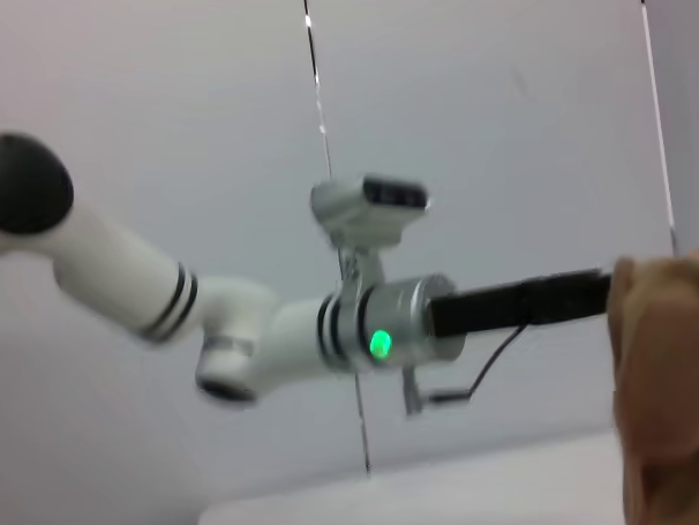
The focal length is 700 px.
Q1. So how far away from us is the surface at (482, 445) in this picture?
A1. Estimated at 33 inches.

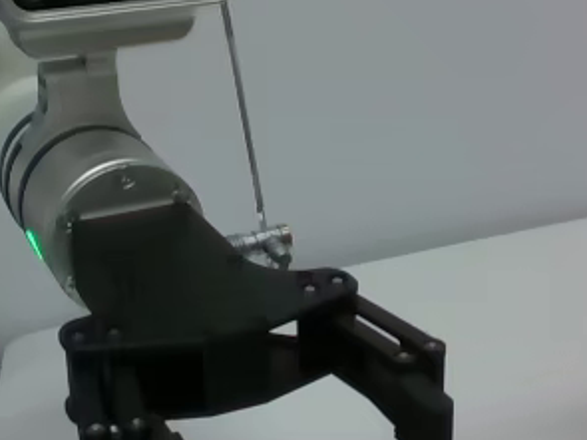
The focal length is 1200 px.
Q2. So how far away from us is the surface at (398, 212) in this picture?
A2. Estimated at 35 inches.

